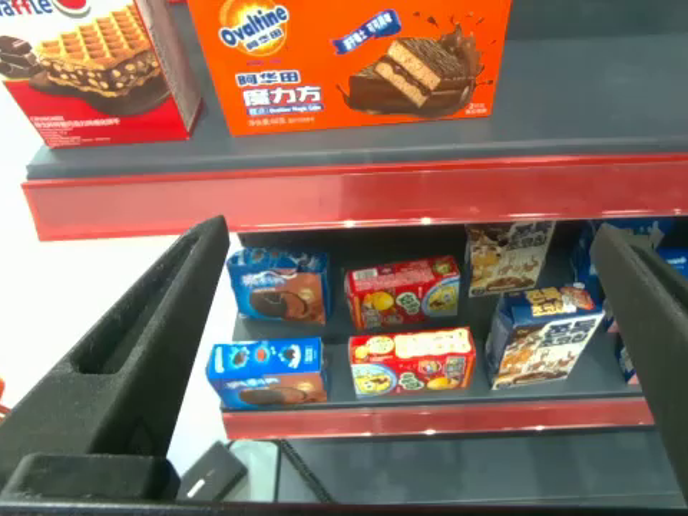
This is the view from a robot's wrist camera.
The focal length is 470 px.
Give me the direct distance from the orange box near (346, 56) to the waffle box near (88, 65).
approx. 13.2 cm
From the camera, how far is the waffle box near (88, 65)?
approx. 24.8 cm
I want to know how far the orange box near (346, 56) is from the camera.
approx. 24.2 cm
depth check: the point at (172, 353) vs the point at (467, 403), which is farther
the point at (467, 403)
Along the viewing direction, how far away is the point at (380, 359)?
approx. 49.6 cm
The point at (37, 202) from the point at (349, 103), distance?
approx. 18.4 cm
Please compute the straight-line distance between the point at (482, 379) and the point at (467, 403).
approx. 3.4 cm
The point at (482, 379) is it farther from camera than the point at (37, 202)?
yep
